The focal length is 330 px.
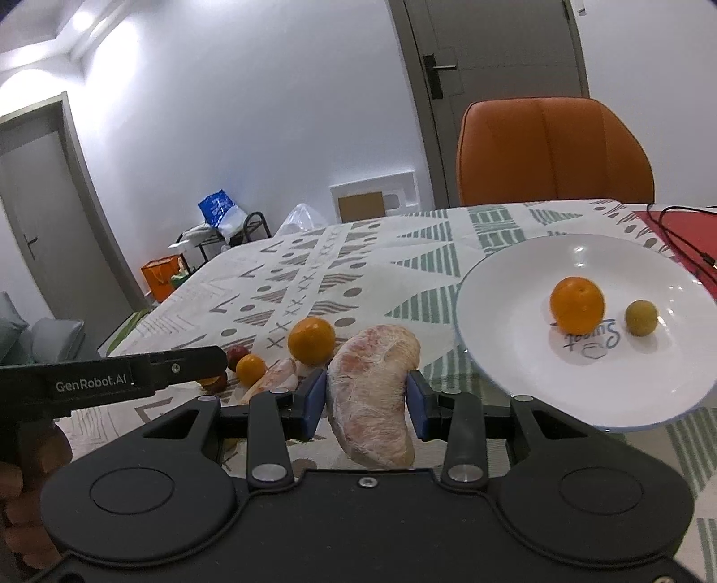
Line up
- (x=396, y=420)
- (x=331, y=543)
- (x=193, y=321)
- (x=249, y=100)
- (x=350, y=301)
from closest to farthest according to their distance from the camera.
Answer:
1. (x=331, y=543)
2. (x=396, y=420)
3. (x=350, y=301)
4. (x=193, y=321)
5. (x=249, y=100)

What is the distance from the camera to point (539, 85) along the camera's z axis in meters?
1.18

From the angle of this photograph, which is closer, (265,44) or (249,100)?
(265,44)

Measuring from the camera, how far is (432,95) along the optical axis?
134.5 centimetres

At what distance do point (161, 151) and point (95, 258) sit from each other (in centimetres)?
106.6

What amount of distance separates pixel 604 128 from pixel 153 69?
2352 mm

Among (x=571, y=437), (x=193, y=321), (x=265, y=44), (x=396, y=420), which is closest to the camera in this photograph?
(x=571, y=437)

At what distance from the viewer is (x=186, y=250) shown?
77.31 inches

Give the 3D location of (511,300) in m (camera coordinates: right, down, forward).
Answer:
(0.111, 0.003, 0.245)

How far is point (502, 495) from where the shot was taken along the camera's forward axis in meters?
0.05

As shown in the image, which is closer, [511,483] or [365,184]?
[511,483]

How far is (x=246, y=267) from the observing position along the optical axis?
18.89 inches

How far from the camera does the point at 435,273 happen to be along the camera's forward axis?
0.32 meters

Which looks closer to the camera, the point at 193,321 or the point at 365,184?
the point at 193,321

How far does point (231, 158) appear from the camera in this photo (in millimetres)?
1713

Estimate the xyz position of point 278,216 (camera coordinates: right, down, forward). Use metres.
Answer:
(-0.528, -0.465, 1.871)

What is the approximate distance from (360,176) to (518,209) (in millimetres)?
1344

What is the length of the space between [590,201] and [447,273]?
287 mm

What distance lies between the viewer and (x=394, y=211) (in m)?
1.68

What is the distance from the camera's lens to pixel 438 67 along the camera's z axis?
125.9 cm

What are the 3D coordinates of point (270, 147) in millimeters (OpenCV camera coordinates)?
(-535, -811, 1646)

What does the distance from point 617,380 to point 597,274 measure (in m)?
0.11

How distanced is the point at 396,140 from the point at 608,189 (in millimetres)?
1146
